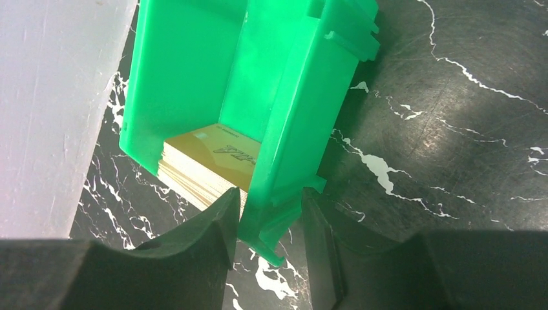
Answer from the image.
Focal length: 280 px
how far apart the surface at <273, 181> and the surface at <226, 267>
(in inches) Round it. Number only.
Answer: 2
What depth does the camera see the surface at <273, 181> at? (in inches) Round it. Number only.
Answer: 5
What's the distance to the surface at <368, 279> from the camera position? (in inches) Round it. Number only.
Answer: 2
